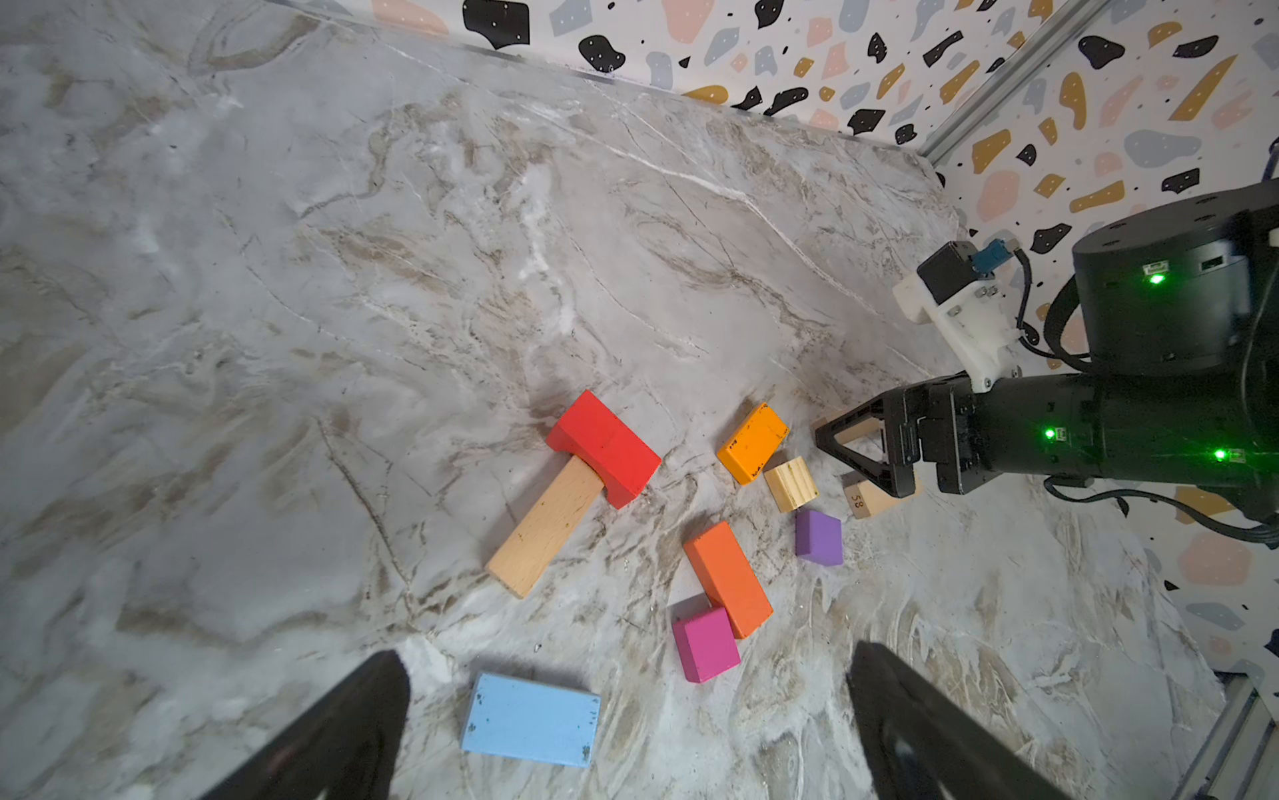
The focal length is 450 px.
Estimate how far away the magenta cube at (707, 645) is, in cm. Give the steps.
Real span ≈ 3.4 cm
Edges: (679, 655), (734, 636)
Span in pixels = √((734 − 679)² + (655 − 636)²) = 58 px
Distance = focal length × real span / span in pixels = 450 × 3.4 / 58 = 26.4 cm
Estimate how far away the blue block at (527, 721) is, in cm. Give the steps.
Real span ≈ 6.0 cm
Edges: (469, 710), (594, 734)
Span in pixels = √((594 − 469)² + (734 − 710)²) = 127 px
Distance = focal length × real span / span in pixels = 450 × 6.0 / 127 = 21.3 cm
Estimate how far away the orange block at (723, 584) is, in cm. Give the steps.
Real span ≈ 3.3 cm
Edges: (707, 593), (752, 569)
Span in pixels = √((752 − 707)² + (593 − 569)²) = 51 px
Distance = focal length × real span / span in pixels = 450 × 3.3 / 51 = 29.1 cm
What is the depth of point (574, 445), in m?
0.259
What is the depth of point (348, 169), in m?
0.289
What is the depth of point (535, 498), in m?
0.264
